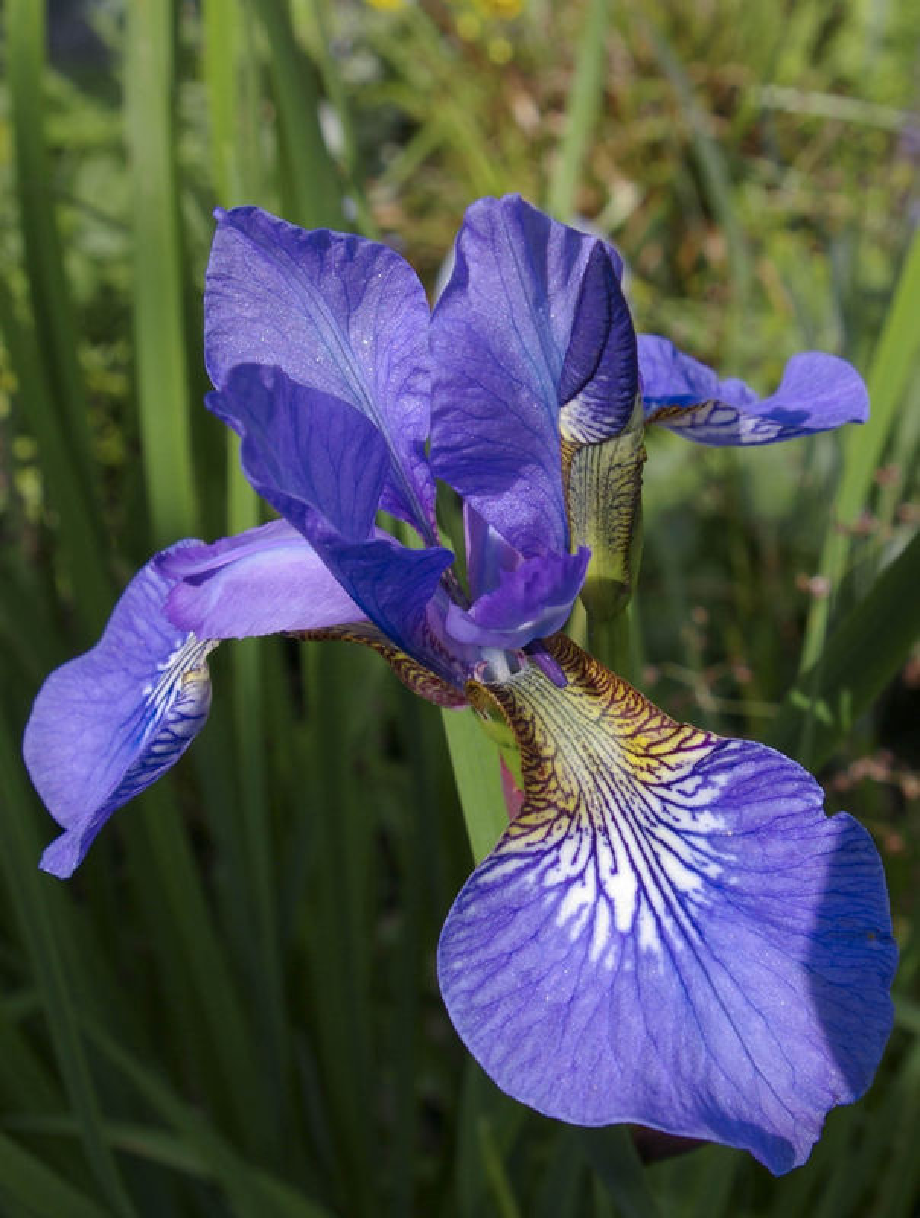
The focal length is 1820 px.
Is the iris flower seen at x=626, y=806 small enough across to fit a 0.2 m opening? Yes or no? yes
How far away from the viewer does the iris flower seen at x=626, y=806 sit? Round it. Close to 0.18 m.
